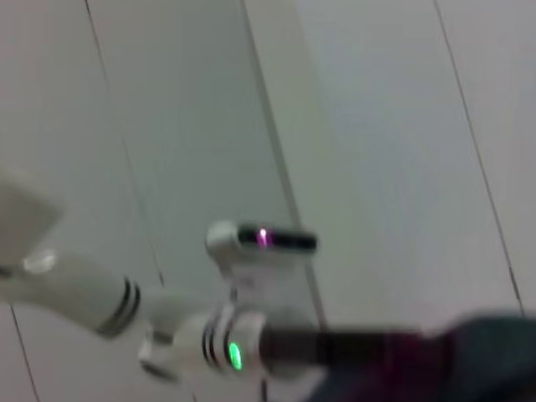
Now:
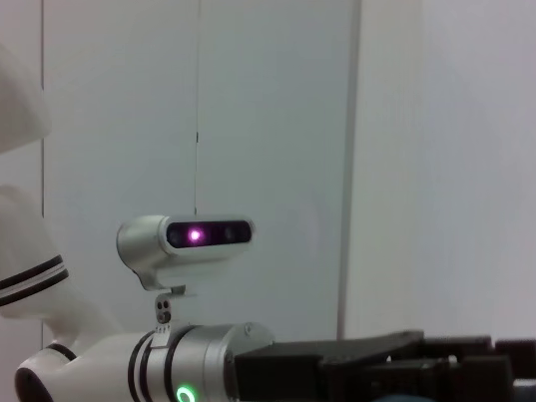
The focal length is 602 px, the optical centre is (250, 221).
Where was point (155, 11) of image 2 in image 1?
[71, 105]
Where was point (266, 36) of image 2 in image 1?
[180, 99]
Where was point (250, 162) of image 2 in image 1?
[199, 215]
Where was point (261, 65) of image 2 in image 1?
[183, 126]
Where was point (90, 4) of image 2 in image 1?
[8, 116]
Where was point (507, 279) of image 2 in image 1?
[452, 260]
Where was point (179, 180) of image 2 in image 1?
[139, 252]
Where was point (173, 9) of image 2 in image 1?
[87, 99]
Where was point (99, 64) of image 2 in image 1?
[32, 168]
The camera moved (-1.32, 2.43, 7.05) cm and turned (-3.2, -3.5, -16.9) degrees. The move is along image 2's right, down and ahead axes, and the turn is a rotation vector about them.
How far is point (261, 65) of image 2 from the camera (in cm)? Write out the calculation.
In image 1: (183, 126)
Lens distortion: small
Without the rotation = (183, 126) rotated by (3.2, 3.5, 16.9) degrees = (255, 82)
Disparity in y = 82 - 65 = 17 px
Pixels from centre = 82 - 221 = -139 px
Depth = (focal length · move down - pixels from centre · move ahead) / disparity = (602 · 2.43 - (-139) · 7.05) / 17 = (1462.86 - (-979.95)) / 17 = 2442.81 / 17 = 143.7 cm
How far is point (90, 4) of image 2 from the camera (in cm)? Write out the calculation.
In image 1: (8, 116)
Lens distortion: small
Without the rotation = (8, 116) rotated by (3.2, 3.5, 16.9) degrees = (91, 24)
Disparity in y = 24 - 4 = 20 px
Pixels from centre = 24 - 221 = -197 px
Depth = (focal length · move down - pixels from centre · move ahead) / disparity = (602 · 2.43 - (-197) · 7.05) / 20 = (1462.86 - (-1388.85)) / 20 = 2851.71 / 20 = 142.6 cm
